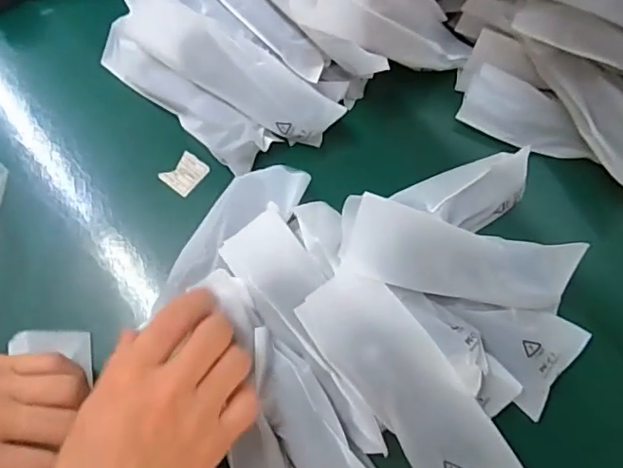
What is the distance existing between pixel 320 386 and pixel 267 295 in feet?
0.209

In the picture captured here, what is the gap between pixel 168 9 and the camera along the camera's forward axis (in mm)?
367

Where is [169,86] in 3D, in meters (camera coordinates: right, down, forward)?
(-0.104, -0.108, 0.393)

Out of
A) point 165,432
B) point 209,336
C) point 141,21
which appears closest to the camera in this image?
point 165,432

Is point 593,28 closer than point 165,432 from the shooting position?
No

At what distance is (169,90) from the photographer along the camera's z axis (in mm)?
393

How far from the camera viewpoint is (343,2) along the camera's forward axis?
0.323 meters

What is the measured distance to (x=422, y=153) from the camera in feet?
1.366

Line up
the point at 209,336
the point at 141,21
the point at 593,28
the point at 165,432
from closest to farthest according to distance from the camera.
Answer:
the point at 165,432, the point at 209,336, the point at 593,28, the point at 141,21

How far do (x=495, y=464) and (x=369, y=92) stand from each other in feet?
0.889

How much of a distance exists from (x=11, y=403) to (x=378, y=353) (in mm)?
205

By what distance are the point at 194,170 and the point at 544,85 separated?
10.20 inches

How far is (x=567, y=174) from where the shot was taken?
1.311ft

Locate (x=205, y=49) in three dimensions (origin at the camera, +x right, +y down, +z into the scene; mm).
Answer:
(-73, -127, 371)

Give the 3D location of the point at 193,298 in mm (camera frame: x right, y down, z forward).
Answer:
(-68, 37, 309)

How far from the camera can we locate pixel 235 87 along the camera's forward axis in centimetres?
38.1

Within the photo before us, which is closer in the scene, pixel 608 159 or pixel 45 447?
pixel 45 447

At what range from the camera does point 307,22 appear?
0.335m

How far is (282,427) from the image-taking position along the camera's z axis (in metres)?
0.322

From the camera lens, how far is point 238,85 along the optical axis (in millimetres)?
380

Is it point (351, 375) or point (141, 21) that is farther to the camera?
point (141, 21)

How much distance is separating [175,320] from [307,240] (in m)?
0.092

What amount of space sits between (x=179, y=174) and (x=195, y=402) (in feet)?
0.615
